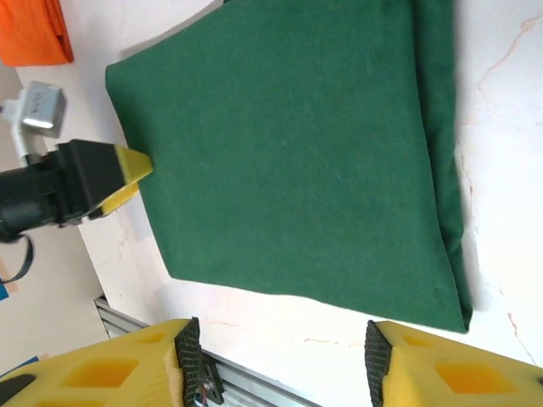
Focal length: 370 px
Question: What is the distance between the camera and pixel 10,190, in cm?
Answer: Roughly 30.7 cm.

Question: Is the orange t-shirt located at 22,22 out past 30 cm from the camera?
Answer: yes

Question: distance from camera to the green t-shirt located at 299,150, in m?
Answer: 0.241 m from the camera.

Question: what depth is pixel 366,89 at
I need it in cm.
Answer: I'd estimate 19.4 cm.

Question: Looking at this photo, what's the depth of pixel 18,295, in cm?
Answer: 65.8 cm or so.

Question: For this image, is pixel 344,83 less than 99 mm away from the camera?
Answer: no

